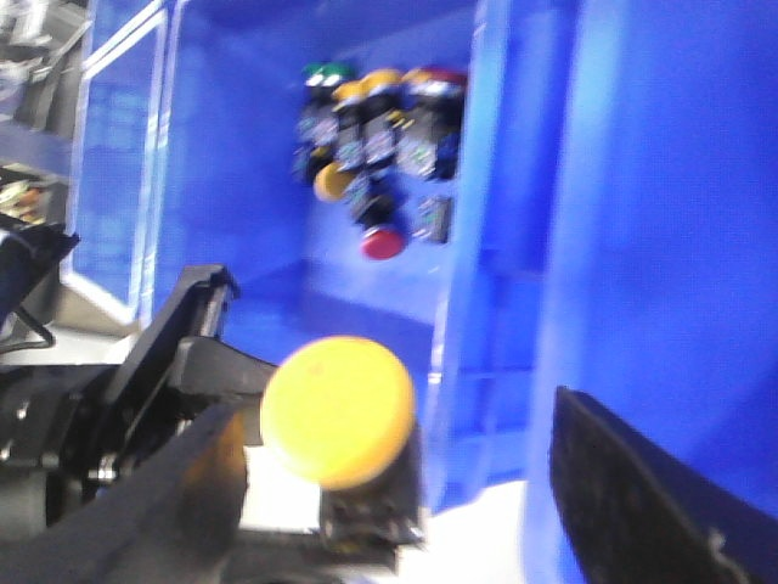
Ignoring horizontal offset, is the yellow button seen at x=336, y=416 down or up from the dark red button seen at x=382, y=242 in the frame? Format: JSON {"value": "down"}
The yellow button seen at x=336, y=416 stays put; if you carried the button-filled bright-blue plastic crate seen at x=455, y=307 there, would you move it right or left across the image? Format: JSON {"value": "left"}
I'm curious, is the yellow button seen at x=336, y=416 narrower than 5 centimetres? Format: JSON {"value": true}
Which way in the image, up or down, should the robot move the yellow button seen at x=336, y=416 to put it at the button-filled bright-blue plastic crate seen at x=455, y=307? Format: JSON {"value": "up"}
